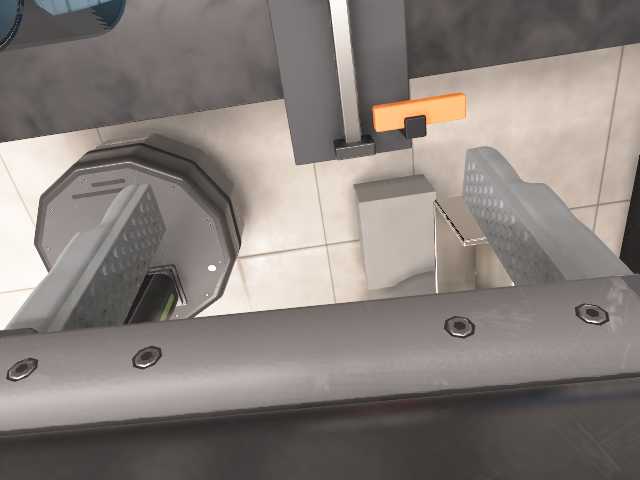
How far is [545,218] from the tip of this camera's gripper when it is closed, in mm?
79

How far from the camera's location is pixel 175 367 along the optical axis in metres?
0.070

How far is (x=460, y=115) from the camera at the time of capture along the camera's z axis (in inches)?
14.46

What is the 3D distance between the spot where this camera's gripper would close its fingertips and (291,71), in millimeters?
252

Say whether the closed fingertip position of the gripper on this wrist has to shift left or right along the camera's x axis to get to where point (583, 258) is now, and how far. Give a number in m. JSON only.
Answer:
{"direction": "right", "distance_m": 0.063}

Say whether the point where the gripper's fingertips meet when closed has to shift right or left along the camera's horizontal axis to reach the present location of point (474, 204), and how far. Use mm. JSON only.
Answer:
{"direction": "right", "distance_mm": 56}

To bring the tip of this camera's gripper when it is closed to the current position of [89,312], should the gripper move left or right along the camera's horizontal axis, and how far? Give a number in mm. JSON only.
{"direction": "left", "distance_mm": 54}

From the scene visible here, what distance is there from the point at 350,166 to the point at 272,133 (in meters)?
0.255

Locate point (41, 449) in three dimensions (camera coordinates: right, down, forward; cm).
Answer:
(-3.7, 2.8, 6.0)

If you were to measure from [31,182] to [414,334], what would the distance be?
1.565 m

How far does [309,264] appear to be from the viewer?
152.6cm

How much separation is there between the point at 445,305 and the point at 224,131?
1.307 m

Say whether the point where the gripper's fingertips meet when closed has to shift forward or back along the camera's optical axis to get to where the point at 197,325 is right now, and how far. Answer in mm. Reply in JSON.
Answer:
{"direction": "back", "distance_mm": 85}

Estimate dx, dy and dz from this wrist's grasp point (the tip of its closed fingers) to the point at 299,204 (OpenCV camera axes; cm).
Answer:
(-6.1, -9.5, 125.9)

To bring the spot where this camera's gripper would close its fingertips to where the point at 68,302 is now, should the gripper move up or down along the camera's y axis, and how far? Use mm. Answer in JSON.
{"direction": "down", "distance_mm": 33}

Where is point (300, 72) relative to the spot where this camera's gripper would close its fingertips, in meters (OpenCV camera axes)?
(-0.013, -0.124, 0.218)

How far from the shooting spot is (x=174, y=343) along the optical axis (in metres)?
0.075

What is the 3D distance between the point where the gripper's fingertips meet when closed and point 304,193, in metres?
1.250

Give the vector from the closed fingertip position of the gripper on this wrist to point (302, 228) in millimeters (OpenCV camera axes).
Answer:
(-53, -20, 1299)

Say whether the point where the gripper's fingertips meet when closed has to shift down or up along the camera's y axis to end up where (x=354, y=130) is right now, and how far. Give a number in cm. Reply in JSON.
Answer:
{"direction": "up", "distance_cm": 7.7}
